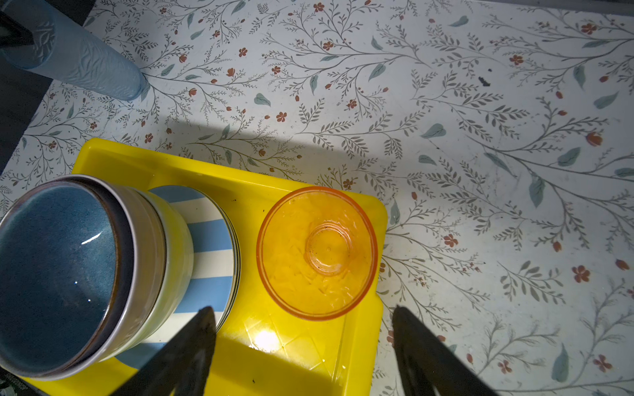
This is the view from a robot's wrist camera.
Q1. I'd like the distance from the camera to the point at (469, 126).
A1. 0.291 meters.

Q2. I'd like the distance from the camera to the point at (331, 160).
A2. 0.316 meters.

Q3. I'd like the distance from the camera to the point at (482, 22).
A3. 0.317 meters.

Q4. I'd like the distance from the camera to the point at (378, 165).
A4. 0.302 meters.

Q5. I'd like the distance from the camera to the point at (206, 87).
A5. 0.382 meters.

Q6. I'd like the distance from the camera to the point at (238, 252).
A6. 0.275 meters.

